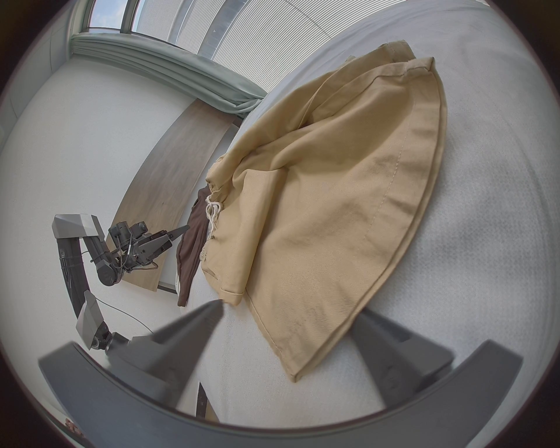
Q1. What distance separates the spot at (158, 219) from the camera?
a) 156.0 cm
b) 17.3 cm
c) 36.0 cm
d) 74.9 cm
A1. d)

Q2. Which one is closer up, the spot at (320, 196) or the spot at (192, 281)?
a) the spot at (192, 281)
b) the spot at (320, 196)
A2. b)

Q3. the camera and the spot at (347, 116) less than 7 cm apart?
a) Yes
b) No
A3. b)

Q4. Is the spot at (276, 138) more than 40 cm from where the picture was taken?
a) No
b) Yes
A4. a)

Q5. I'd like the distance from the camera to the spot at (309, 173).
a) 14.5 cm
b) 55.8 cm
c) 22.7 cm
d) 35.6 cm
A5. a)

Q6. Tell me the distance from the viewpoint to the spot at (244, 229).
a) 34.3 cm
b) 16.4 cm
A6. b)

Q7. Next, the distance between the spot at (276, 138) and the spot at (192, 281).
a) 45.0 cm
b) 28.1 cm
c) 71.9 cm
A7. a)

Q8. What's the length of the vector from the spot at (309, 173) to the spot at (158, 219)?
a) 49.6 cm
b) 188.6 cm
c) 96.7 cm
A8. c)

